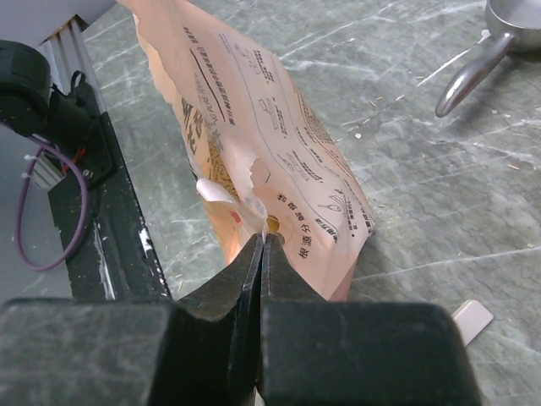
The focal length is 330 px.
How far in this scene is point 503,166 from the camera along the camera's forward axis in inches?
11.06

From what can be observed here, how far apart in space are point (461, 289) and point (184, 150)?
0.332 meters

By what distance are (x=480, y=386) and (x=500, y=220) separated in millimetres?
127

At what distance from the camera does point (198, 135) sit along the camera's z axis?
0.481 feet

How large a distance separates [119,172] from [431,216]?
381 millimetres

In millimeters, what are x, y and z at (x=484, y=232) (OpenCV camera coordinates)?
(170, 25, 269)

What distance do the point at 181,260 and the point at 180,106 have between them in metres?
0.250

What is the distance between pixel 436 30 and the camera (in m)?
0.348

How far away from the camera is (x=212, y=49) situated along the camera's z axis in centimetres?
15.7

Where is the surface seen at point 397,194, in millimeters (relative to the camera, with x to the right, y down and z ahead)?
(111, -6, 304)

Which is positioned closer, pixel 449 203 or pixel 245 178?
pixel 245 178

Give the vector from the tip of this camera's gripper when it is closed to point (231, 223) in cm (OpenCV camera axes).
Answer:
(-1.6, -0.8, 0.5)

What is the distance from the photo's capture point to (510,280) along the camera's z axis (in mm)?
252

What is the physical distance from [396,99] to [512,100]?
0.328 feet

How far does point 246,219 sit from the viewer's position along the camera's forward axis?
0.475 feet

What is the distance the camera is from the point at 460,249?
0.271 metres

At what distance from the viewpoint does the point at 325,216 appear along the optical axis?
6.81 inches

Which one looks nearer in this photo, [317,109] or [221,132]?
[221,132]

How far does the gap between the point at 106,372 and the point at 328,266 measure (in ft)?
0.486

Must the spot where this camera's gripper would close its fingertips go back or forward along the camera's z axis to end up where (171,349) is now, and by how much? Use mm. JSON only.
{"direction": "back", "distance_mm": 116}

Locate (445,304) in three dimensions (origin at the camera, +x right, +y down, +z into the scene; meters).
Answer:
(0.134, 0.082, 0.261)

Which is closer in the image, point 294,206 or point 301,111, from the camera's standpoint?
point 294,206

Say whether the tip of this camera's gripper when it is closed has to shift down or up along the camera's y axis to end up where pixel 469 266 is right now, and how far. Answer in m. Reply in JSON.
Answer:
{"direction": "down", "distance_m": 0.034}

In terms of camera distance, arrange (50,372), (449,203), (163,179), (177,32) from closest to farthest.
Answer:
(50,372)
(177,32)
(449,203)
(163,179)

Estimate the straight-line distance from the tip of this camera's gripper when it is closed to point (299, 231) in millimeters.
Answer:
21

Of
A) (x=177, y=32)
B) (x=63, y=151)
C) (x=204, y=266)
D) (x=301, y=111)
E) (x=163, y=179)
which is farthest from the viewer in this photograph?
(x=63, y=151)

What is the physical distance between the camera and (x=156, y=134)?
17.47 inches
